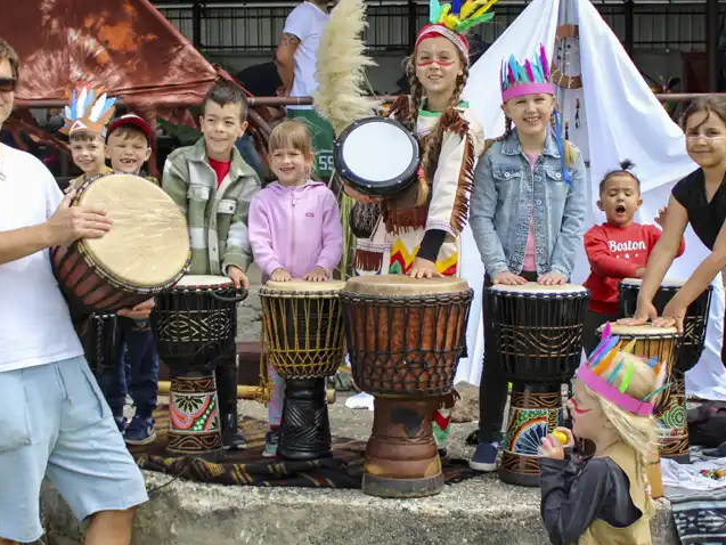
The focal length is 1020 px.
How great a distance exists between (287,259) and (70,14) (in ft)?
8.10

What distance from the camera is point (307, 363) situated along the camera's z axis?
12.4 feet

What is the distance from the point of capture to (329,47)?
469cm

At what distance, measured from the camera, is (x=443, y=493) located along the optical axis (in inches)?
140

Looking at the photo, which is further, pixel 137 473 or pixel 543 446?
pixel 137 473

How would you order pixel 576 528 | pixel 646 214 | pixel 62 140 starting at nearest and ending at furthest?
pixel 576 528 → pixel 646 214 → pixel 62 140

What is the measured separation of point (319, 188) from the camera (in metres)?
4.16

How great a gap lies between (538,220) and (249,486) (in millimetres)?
1521

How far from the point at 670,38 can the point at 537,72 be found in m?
9.60

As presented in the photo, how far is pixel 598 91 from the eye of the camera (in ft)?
18.6

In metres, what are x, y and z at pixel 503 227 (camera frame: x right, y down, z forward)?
(0.56, -0.18, 4.07)

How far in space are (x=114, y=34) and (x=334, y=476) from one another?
3.15 m

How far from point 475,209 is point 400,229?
1.07 ft

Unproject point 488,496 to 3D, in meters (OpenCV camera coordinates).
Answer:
(0.43, 0.78, 3.51)

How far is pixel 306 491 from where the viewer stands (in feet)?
11.6

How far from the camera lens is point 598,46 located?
5.68m

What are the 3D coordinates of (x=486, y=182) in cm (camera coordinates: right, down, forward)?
(49, -36, 405)

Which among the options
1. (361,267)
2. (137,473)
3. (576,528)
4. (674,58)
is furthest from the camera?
(674,58)

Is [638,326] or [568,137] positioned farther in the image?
[568,137]

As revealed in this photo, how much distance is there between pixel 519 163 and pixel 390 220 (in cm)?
56

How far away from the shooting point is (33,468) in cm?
311

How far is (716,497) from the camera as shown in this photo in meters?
3.50

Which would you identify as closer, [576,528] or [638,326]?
[576,528]
